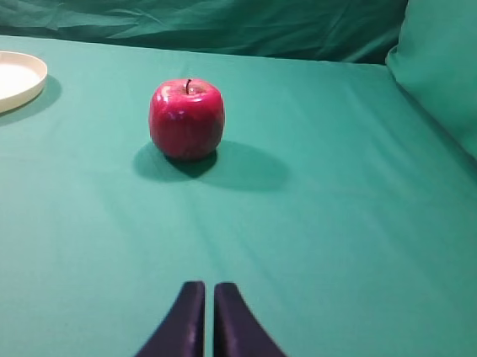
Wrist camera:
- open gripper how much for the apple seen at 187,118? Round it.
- 7 cm
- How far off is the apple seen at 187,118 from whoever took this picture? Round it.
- 38 cm
